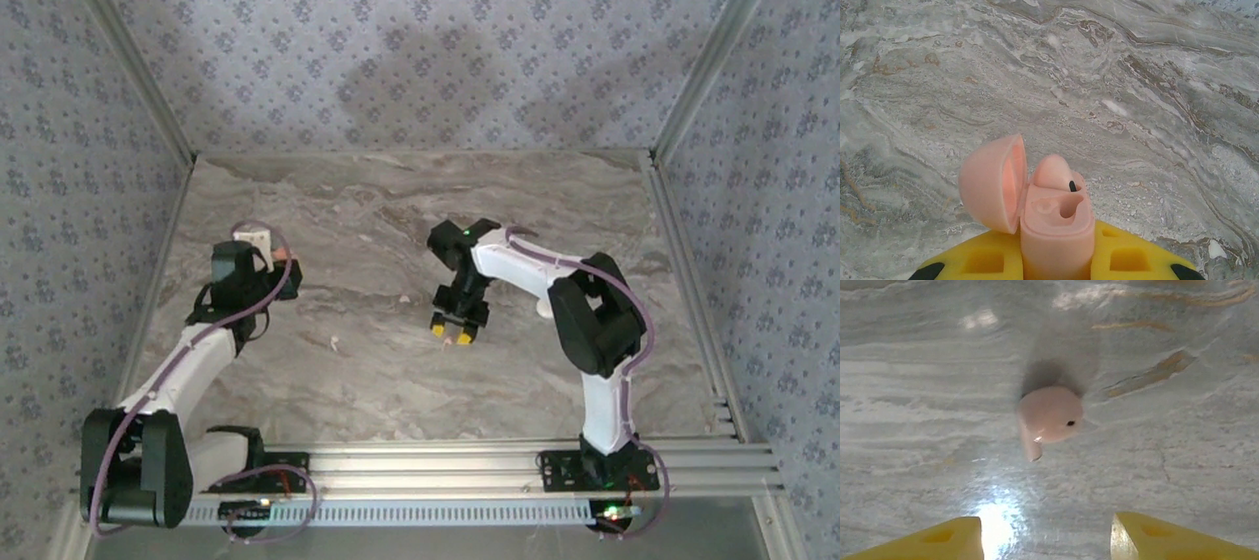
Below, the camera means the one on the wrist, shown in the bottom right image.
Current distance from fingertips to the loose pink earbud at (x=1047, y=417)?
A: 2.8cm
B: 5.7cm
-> A
